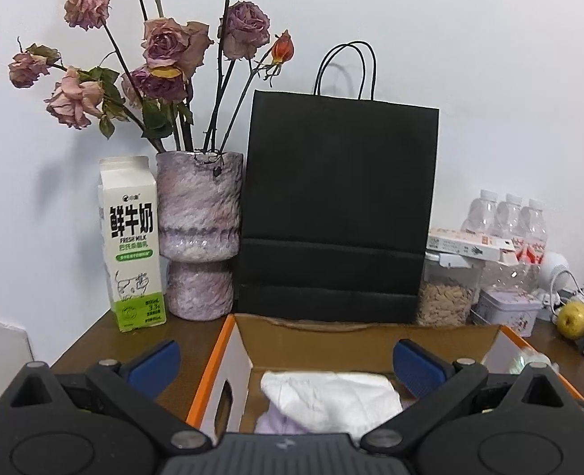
depth of the white cloth at <333, 398>:
221 mm
the black paper bag at <338, 208> range from camera:
432 mm
the cardboard box at <224, 356> depth from viewpoint:
273 mm
the milk carton at <132, 248> distance from lens:
393 mm
depth at the spot at <378, 148>:
414 mm
the spot at <139, 237> z-depth:
398 mm
the spot at <156, 323> z-depth:
434 mm
